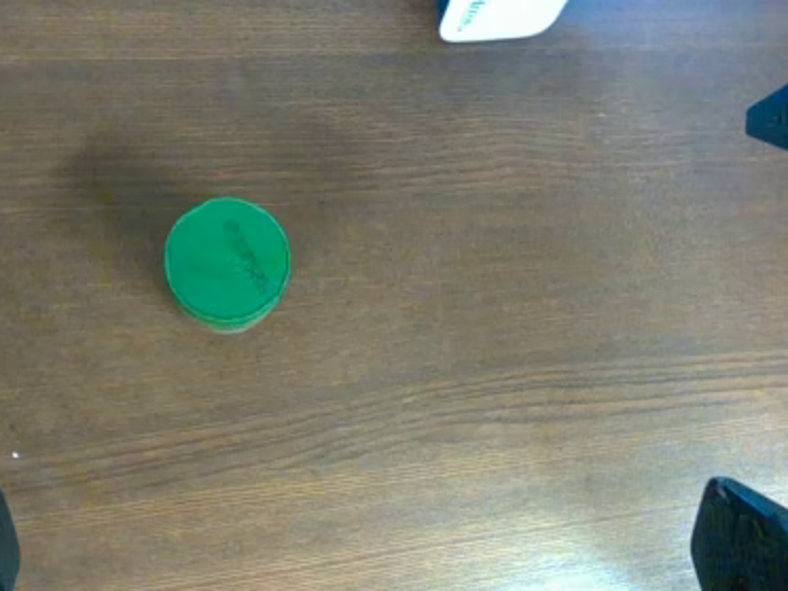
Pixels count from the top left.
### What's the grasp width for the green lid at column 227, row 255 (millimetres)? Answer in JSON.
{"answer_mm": 63}

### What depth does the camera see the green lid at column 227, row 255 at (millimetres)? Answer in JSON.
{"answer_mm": 362}

